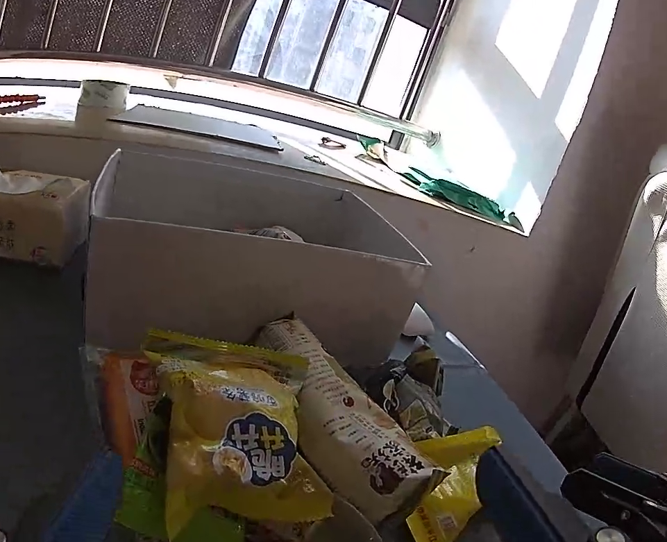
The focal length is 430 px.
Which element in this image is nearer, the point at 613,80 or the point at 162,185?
the point at 162,185

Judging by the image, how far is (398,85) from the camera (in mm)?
1097

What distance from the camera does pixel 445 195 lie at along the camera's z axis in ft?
2.546

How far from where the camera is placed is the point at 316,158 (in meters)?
0.703

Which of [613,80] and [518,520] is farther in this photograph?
[613,80]

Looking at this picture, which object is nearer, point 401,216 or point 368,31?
point 401,216

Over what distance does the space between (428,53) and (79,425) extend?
1190 millimetres

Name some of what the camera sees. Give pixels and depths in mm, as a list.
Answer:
- open white cardboard box [243, 275]: 312 mm
- tissue pack [24, 216]: 339 mm
- long beige packet [354, 420]: 253 mm
- yellow chips bag [236, 441]: 196 mm
- flat yellow pouch [451, 490]: 267 mm

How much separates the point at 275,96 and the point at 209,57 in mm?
226

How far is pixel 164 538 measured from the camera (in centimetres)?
16.4

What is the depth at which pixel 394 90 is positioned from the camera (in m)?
1.098

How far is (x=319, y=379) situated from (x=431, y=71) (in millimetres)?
1104

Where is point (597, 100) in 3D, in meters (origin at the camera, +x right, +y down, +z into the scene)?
(0.539, -0.363, 0.703)

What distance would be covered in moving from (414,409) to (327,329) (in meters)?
0.111

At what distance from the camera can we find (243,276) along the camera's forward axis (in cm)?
31.3

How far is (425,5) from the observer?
1.001 metres

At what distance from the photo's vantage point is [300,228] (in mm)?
538

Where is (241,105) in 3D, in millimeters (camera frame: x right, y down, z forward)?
(-228, -435, 1031)
